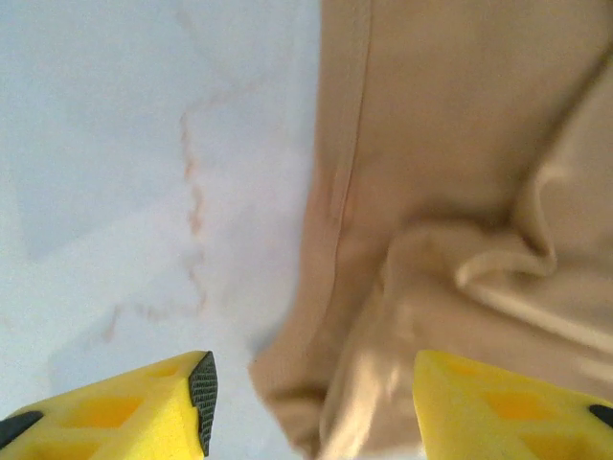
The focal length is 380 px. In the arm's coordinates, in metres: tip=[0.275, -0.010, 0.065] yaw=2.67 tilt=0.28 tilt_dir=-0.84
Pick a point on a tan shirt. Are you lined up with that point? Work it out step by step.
Tan shirt: pixel (450, 193)
Where the gripper would land: (346, 280)
Offset right in the picture ≈ 0.032 m
Offset up in the picture ≈ 0.034 m
Picture right, in the arm's axes = (cos(yaw), sin(yaw)) = (cos(2.67), sin(2.67)) = (-0.891, 0.454)
Picture up, in the arm's axes = (-sin(yaw), cos(yaw)) = (-0.454, -0.891)
Move = offset right · picture right + offset up · picture up = 0.032 · (-0.891, 0.454) + 0.034 · (-0.454, -0.891) = (-0.044, -0.016) m
Goal = tip + move = (0.275, -0.010) + (-0.044, -0.016) = (0.231, -0.026) m
Length of the move = √((-0.044)² + (-0.016)²) = 0.047 m
Lined up (within 0.02 m)? 0.047 ≥ 0.02, so no
